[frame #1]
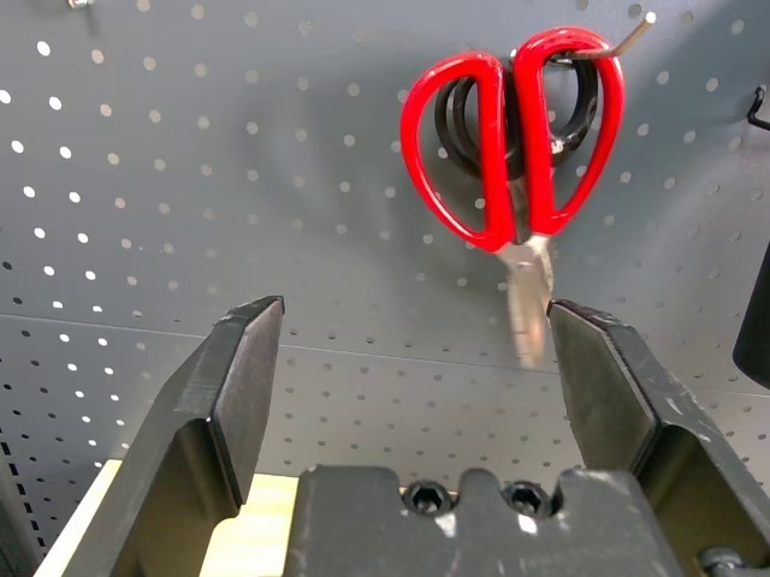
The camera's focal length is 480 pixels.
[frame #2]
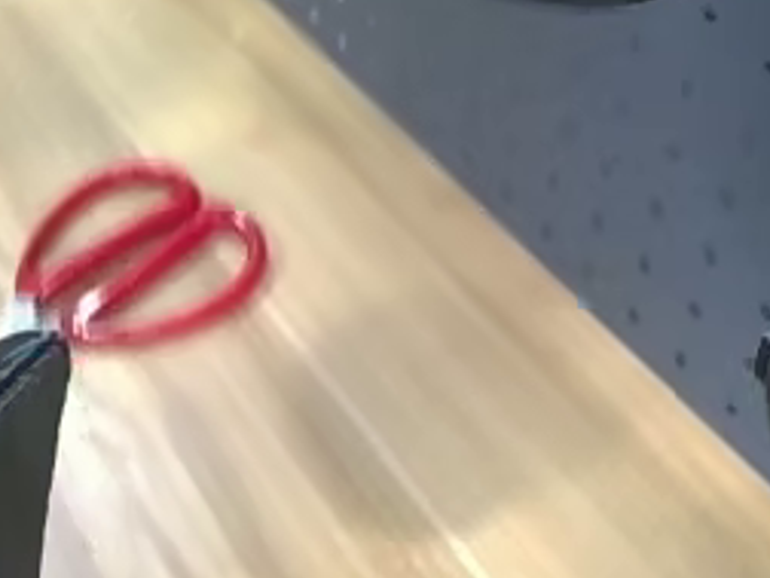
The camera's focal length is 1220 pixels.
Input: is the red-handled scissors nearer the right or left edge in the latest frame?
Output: left
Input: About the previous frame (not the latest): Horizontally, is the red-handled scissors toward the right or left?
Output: right
